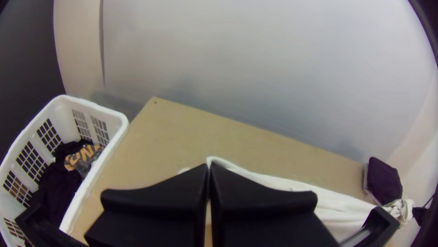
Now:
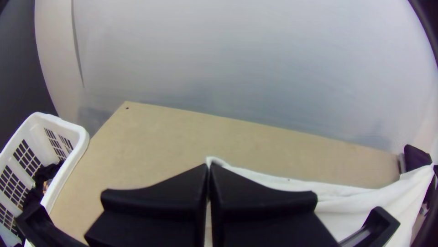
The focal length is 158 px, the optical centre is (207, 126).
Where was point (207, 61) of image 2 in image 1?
[216, 74]
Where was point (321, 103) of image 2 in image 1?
[298, 114]
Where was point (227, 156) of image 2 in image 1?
[225, 142]
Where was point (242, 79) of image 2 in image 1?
[240, 90]
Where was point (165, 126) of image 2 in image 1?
[186, 119]
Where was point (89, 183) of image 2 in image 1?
[135, 153]
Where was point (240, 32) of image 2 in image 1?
[244, 57]
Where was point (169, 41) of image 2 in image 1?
[190, 54]
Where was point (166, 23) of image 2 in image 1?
[189, 40]
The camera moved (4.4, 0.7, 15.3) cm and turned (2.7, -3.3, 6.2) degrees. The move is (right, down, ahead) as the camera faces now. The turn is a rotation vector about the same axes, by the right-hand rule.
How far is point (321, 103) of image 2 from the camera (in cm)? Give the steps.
Same point in image 1: (298, 114)
Lens distortion: too large to triangulate
Depth ≈ 37.6 cm
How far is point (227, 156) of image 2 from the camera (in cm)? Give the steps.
Same point in image 1: (225, 142)
Lens distortion: small
With the camera's turn undone = (225, 142) rotated by (-2.7, 3.3, -6.2) degrees = (236, 147)
Shift in x = 236 - 227 = 9 px, too small to triangulate
Depth ≈ 24.9 cm
